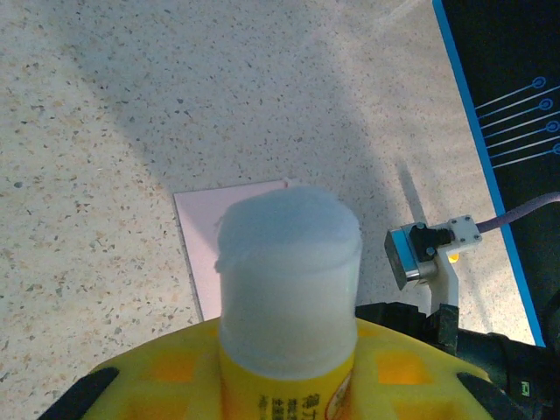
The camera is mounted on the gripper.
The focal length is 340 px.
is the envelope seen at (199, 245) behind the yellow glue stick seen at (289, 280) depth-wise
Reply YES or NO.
YES.
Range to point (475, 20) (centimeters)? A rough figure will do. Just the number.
59
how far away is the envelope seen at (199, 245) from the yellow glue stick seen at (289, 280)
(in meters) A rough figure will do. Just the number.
0.18
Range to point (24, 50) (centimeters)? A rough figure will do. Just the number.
18
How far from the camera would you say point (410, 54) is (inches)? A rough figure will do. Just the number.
19
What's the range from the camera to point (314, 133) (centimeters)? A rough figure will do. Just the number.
31
